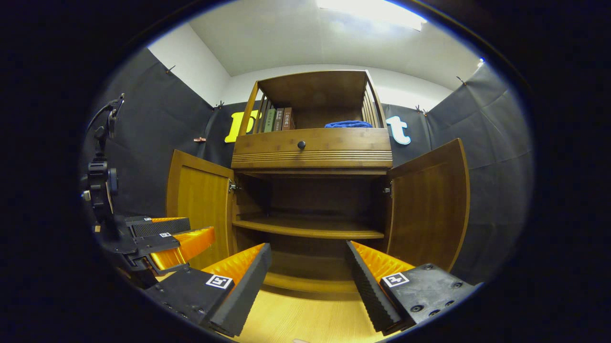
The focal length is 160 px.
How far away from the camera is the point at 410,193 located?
0.970ft

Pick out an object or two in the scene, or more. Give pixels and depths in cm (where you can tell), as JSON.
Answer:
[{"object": "cabinet", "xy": [315, 190], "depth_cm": 82.5}, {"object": "blue cloth", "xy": [348, 125]}, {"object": "dark knob", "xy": [301, 144], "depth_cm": 46.7}, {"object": "bare shelf", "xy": [310, 228], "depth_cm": 52.3}]

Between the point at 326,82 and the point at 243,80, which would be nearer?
the point at 326,82

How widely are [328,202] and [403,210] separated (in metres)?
0.496

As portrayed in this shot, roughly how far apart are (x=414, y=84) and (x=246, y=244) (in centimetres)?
244.1

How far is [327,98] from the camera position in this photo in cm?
81.7

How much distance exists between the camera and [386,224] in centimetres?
41.2

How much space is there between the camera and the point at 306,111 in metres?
0.945

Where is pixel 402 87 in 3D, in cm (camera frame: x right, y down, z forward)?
(112.3, -116.4, 124.8)

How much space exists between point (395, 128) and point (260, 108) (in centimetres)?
101.9

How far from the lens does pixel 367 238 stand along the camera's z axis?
42.3 centimetres

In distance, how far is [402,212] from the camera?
32.5 cm

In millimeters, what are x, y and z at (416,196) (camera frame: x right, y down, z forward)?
(243, 54, 269)

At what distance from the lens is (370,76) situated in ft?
1.823

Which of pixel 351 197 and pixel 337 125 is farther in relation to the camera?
pixel 351 197

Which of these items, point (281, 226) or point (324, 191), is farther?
point (324, 191)

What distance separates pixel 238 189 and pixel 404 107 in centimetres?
153.0

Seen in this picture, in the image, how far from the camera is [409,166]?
30.4 cm
